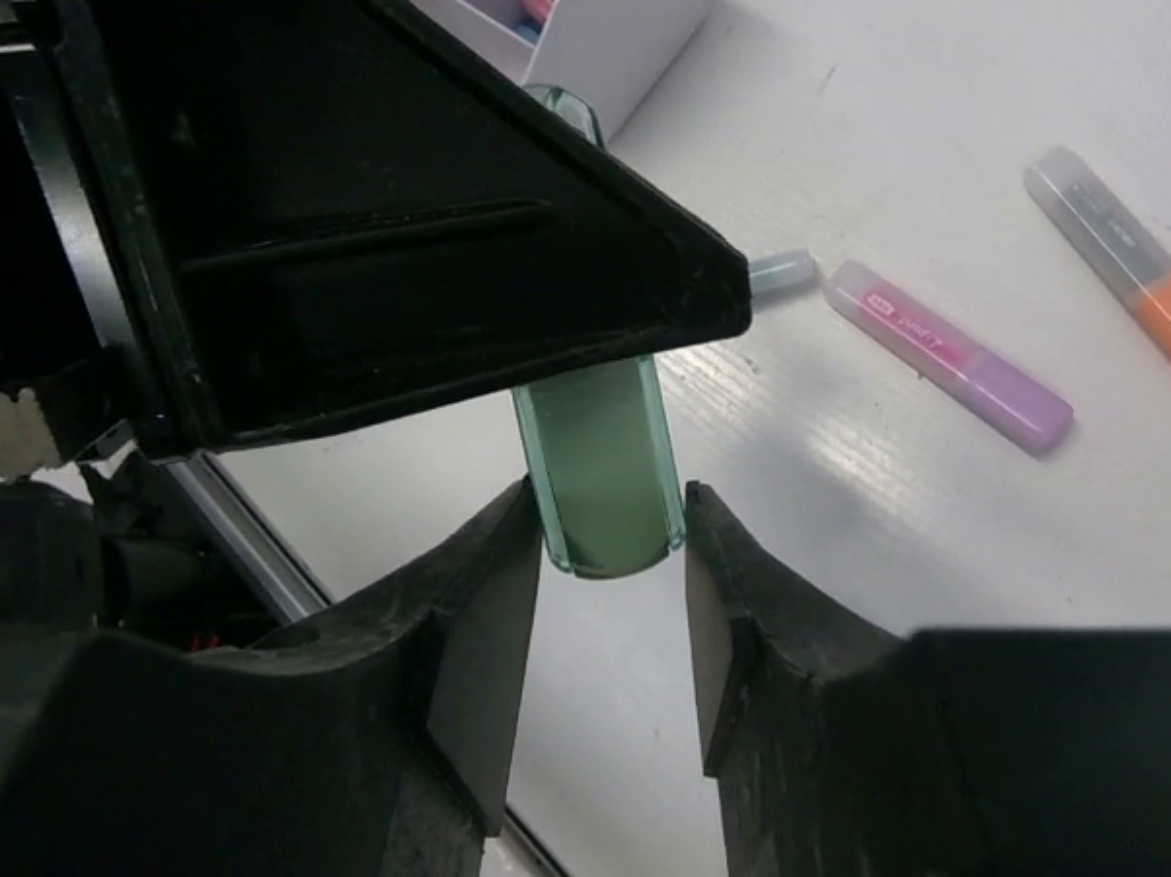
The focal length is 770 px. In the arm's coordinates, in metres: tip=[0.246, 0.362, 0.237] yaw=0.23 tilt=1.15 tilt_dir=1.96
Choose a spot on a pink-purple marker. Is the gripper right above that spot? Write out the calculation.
Pink-purple marker: pixel (949, 357)
Spot straight below the gripper: (610, 501)
Error right in the image ≈ 0.073 m
Error up in the image ≈ 0.080 m
Image right, in the arm's axes = (cos(yaw), sin(yaw)) = (cos(0.23), sin(0.23)) = (0.974, 0.228)
Image up, in the arm's axes = (-sin(yaw), cos(yaw)) = (-0.228, 0.974)
Move = error right × image right + error up × image up = 0.073 × (0.974, 0.228) + 0.080 × (-0.228, 0.974) = (0.053, 0.095) m
Goal = tip + move = (0.246, 0.362) + (0.053, 0.095) = (0.299, 0.457) m
Distance to move = √(0.053² + 0.095²) = 0.109 m
Lined up (within 0.02 m)? 0.109 ≥ 0.02, so no
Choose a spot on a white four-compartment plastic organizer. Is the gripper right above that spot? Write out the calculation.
White four-compartment plastic organizer: pixel (634, 20)
Spot straight below the gripper: (610, 501)
Error right in the image ≈ -0.055 m, ignoring height (the point only appears right of the landing spot because of the viewpoint)
Error up in the image ≈ 0.253 m
Image right, in the arm's axes = (cos(yaw), sin(yaw)) = (cos(0.23), sin(0.23)) = (0.974, 0.228)
Image up, in the arm's axes = (-sin(yaw), cos(yaw)) = (-0.228, 0.974)
Move = error right × image right + error up × image up = -0.055 × (0.974, 0.228) + 0.253 × (-0.228, 0.974) = (-0.111, 0.234) m
Goal = tip + move = (0.246, 0.362) + (-0.111, 0.234) = (0.135, 0.596) m
Distance to move = √((-0.111)² + 0.234²) = 0.259 m
Lined up (within 0.02 m)? 0.259 ≥ 0.02, so no
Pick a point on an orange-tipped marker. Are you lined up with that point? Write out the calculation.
Orange-tipped marker: pixel (1140, 293)
Spot straight below the gripper: (610, 501)
Error right in the image ≈ 0.149 m
Error up in the image ≈ 0.101 m
Image right, in the arm's axes = (cos(yaw), sin(yaw)) = (cos(0.23), sin(0.23)) = (0.974, 0.228)
Image up, in the arm's axes = (-sin(yaw), cos(yaw)) = (-0.228, 0.974)
Move = error right × image right + error up × image up = 0.149 × (0.974, 0.228) + 0.101 × (-0.228, 0.974) = (0.122, 0.132) m
Goal = tip + move = (0.246, 0.362) + (0.122, 0.132) = (0.368, 0.494) m
Distance to move = √(0.122² + 0.132²) = 0.180 m
Lined up (within 0.02 m)? 0.180 ≥ 0.02, so no
